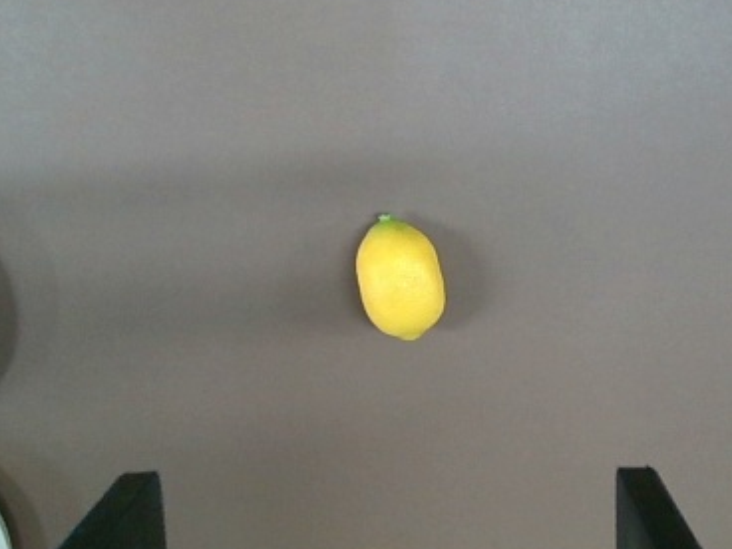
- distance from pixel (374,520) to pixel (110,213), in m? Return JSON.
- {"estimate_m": 0.327}
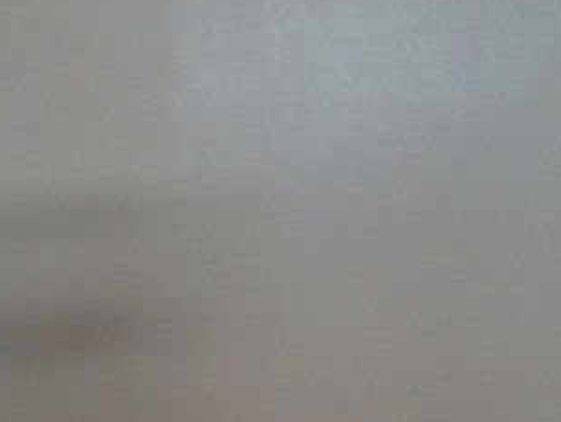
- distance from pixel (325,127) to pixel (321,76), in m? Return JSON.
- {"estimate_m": 0.042}
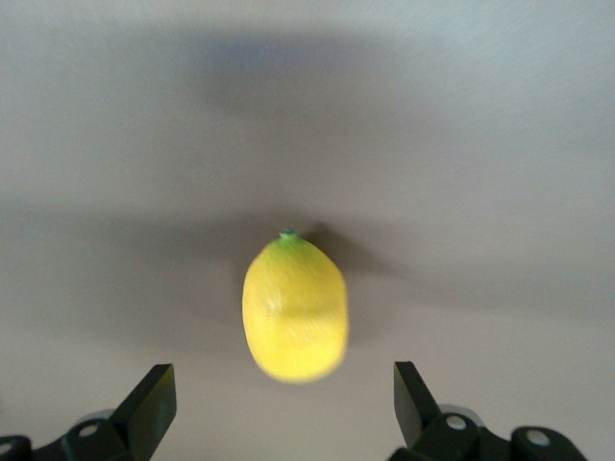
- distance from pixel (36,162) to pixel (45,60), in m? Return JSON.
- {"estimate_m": 0.069}
